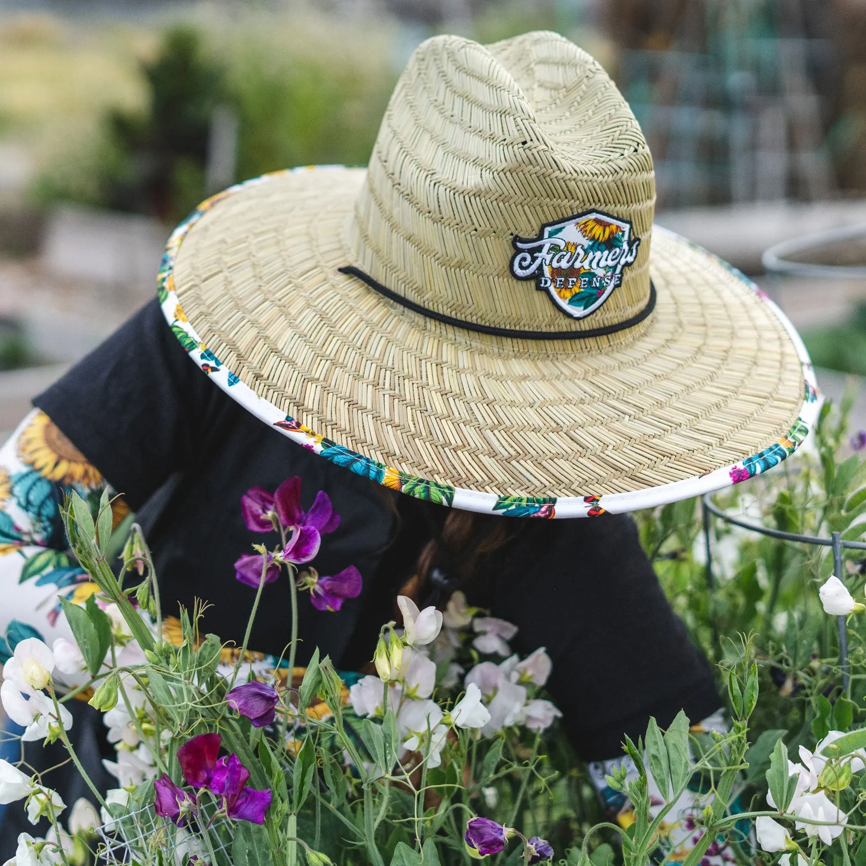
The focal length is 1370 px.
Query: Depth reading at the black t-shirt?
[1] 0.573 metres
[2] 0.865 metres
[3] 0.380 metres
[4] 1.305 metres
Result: [2]
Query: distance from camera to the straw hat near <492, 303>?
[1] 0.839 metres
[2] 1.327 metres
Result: [1]
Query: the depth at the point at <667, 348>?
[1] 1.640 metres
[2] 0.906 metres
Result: [2]
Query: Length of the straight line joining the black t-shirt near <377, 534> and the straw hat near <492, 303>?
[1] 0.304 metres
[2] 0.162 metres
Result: [2]
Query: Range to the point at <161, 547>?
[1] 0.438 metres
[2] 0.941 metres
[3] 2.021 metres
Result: [2]
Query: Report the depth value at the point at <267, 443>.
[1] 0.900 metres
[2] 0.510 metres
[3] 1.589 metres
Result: [1]
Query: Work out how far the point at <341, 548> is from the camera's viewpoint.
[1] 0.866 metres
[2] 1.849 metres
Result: [1]
